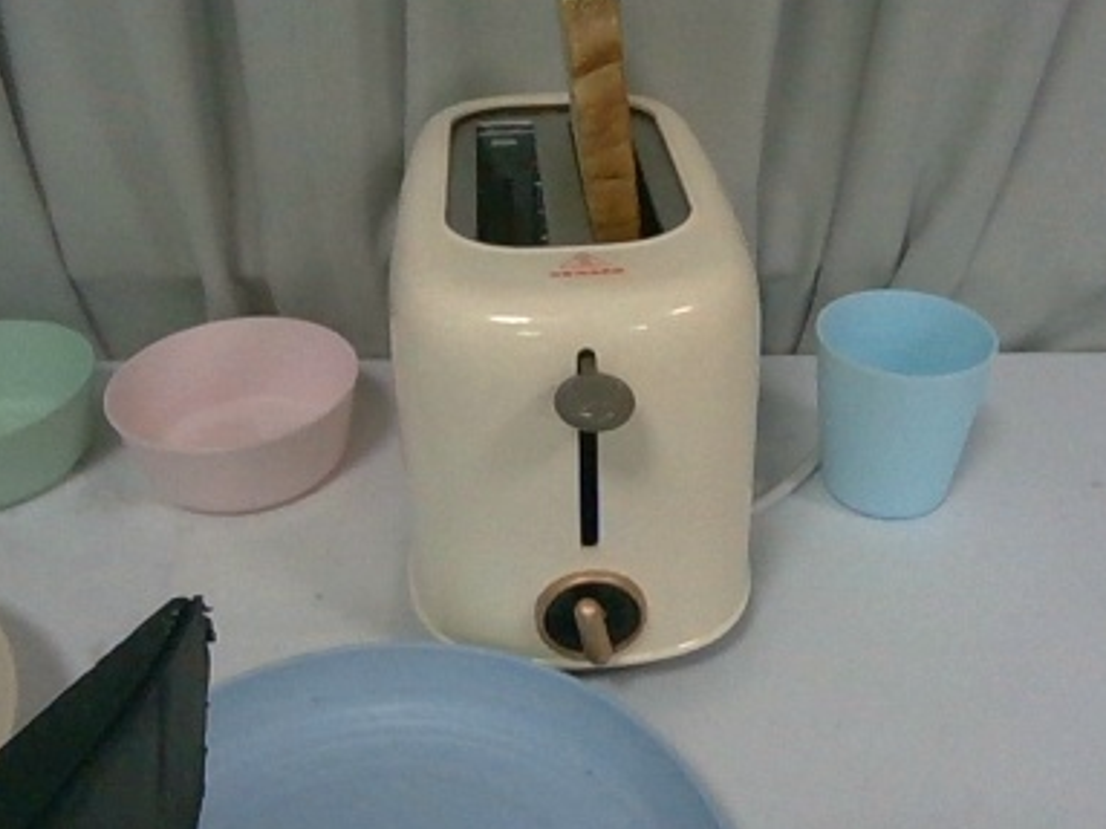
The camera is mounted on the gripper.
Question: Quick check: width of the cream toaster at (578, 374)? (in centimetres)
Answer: Somewhere near 12.1 cm.

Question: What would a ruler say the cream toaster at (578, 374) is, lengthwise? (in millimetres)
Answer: Probably 204 mm.

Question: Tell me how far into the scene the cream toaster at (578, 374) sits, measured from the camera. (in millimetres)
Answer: About 354 mm.

